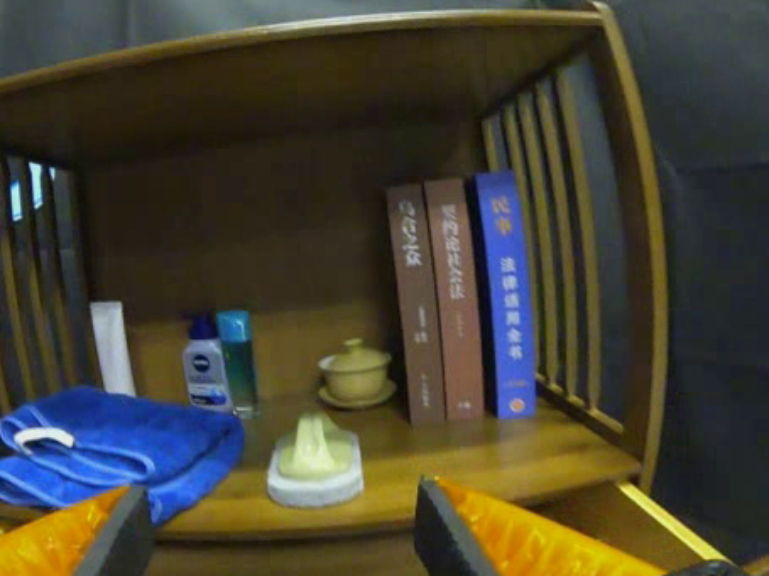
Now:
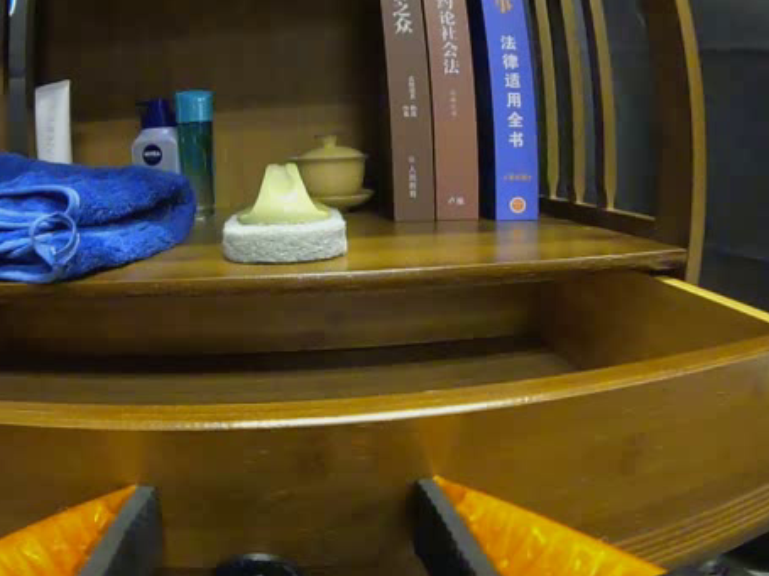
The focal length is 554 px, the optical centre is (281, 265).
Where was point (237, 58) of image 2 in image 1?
[268, 253]
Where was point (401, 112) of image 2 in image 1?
[413, 337]
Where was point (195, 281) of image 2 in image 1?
[247, 529]
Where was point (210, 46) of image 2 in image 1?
[242, 243]
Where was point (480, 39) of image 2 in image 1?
[482, 261]
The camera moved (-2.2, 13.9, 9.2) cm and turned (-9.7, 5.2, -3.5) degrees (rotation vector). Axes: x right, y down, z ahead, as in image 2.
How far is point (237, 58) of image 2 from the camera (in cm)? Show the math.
Same point in image 1: (268, 253)
Lens distortion: too large to triangulate
Depth ≈ 57.6 cm
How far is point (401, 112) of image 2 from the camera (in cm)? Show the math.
Same point in image 1: (413, 337)
Lens distortion: too large to triangulate
Depth ≈ 43.6 cm
